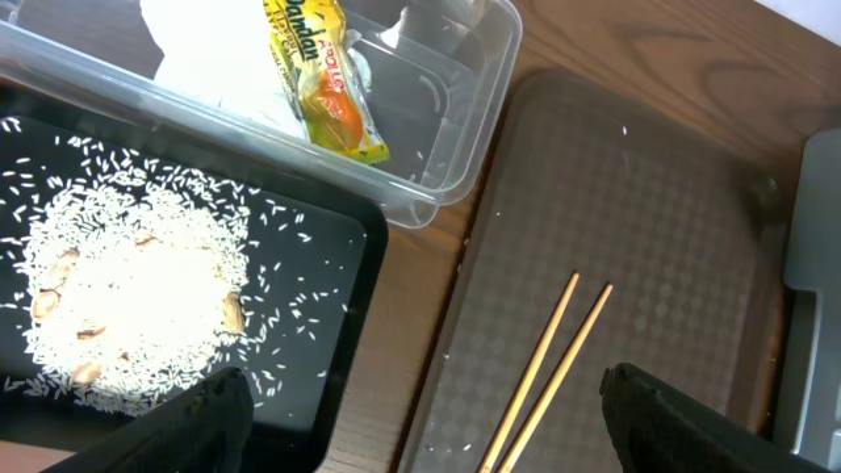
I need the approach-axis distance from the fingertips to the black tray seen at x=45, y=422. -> About 0.113 metres
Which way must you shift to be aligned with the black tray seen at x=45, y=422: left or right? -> Left
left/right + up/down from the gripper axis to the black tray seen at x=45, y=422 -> Left: 0.233 metres, down: 0.145 metres
